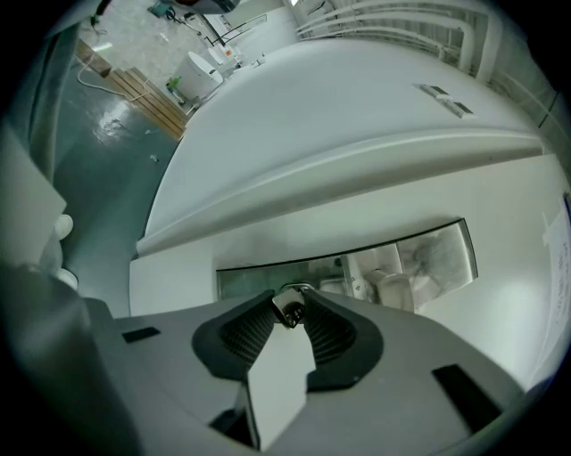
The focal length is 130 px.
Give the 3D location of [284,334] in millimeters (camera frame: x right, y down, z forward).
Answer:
(-3, 128, 133)

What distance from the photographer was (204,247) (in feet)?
0.736

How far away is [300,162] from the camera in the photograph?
0.852ft

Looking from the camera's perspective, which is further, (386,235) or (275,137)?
(275,137)

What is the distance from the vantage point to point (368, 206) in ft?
0.458

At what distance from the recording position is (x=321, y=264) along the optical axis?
0.136 metres

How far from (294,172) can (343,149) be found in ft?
0.345

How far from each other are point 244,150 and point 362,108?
36.1cm

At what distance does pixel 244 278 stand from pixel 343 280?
122 mm

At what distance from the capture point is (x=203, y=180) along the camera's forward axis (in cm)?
41.8

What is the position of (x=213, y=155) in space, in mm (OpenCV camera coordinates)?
(-286, -277, 460)

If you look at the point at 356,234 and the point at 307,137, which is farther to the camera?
the point at 307,137

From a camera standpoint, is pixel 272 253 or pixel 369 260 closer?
pixel 369 260

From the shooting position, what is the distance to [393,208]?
0.128 metres

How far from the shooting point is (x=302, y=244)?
0.157 m

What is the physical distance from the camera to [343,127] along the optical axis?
260 mm

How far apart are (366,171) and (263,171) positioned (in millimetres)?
218
